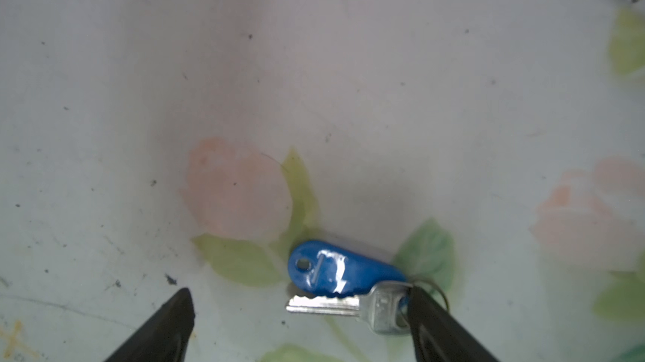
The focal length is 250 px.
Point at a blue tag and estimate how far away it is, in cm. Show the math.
Location: (330, 271)
Edges: (338, 297), (353, 252)
Size in the image = √((353 − 338)² + (297 − 252)²) = 47 px
True size ≈ 1.9 cm
Distance = focal length × true size ÷ size in the image = 250 × 1.9 ÷ 47 = 10.1 cm
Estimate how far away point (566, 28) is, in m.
0.079
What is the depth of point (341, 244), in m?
0.100
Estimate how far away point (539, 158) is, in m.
0.086
